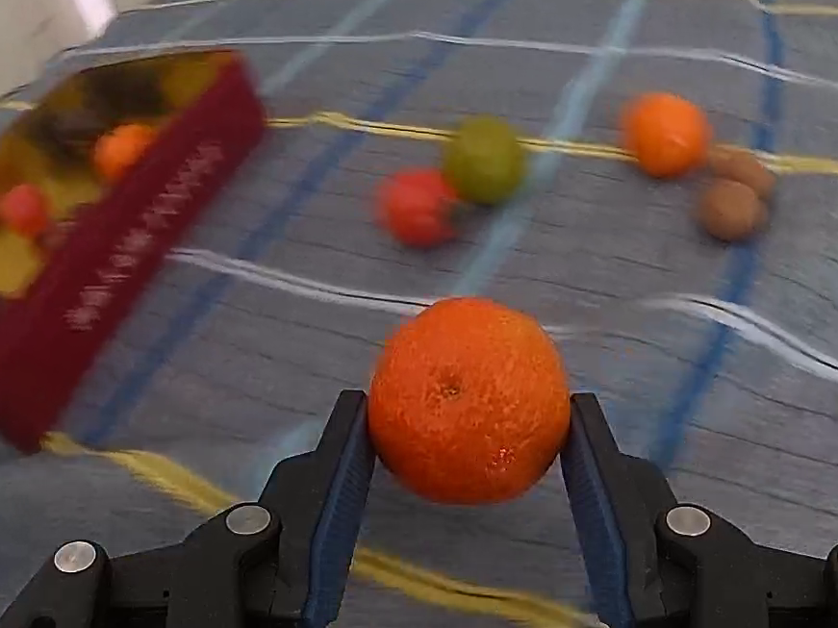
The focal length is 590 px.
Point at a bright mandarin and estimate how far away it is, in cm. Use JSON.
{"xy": [468, 400], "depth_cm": 10.3}
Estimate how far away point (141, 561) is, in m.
0.070
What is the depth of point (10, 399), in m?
0.177
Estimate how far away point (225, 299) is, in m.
0.238
